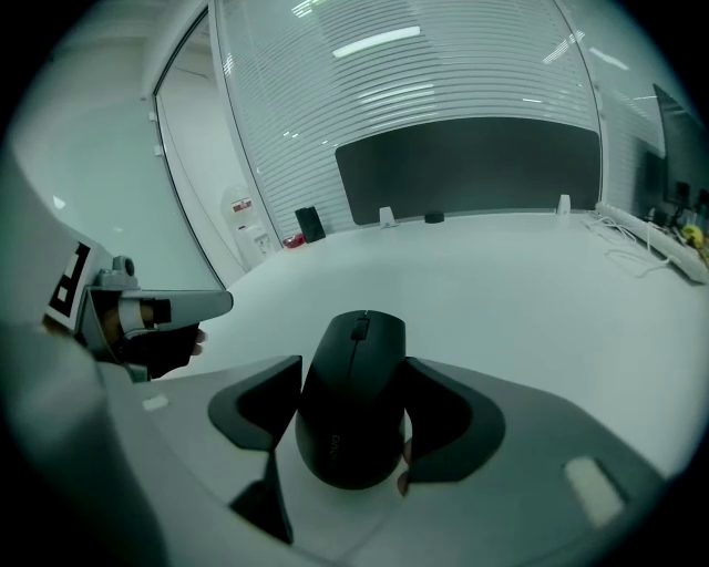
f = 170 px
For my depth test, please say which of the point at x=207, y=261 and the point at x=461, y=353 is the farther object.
the point at x=207, y=261
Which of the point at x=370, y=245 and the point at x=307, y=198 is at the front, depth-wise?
the point at x=370, y=245
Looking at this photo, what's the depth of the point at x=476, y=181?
12.8in
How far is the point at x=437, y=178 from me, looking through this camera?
14.1in
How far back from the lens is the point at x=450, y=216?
15.9in
